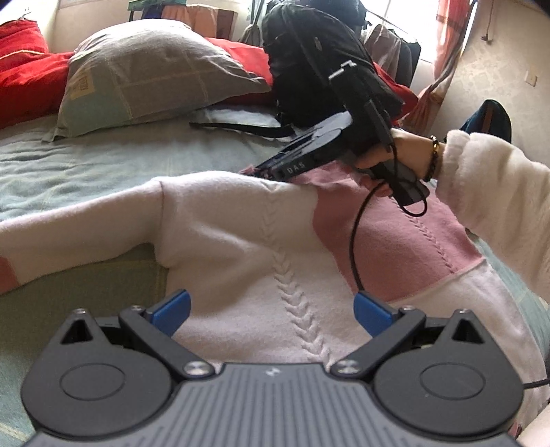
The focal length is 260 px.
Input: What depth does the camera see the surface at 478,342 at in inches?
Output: About 2.5 inches.
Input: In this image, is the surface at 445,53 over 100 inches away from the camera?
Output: no
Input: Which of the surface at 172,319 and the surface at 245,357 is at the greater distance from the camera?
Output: Looks like the surface at 245,357.
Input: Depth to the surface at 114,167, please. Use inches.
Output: I'd estimate 11.5 inches.
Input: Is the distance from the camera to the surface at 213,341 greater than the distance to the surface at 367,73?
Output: no
